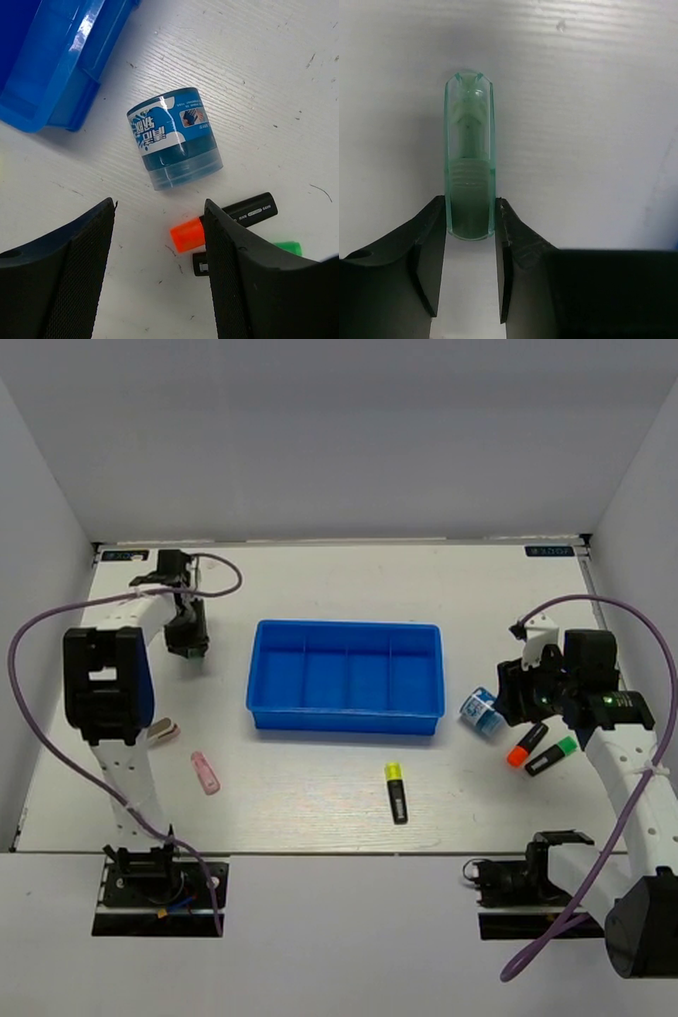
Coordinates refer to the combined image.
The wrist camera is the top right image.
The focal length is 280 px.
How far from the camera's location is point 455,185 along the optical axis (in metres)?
0.13

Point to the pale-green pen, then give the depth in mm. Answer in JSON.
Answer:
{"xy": [469, 177], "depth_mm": 134}

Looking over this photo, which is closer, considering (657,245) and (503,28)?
(503,28)

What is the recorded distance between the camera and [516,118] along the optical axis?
0.452 feet

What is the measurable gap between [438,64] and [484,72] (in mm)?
21

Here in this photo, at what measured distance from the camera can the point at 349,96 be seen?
0.13 m

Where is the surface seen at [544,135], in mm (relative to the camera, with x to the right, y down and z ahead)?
(18, -17, 143)

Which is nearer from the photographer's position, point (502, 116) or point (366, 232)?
point (502, 116)

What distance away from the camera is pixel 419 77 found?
0.409 feet

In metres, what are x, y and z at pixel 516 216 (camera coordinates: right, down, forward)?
(0.003, 0.019, 0.115)

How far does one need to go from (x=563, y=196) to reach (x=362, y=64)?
0.12 metres

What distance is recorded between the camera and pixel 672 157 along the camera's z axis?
155mm

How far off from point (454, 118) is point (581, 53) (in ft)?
0.21

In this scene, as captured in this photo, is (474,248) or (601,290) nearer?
(601,290)

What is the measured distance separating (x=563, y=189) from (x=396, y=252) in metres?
0.11

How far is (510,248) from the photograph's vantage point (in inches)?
3.19

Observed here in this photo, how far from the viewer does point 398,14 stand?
0.367 ft

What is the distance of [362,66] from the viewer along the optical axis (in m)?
0.12
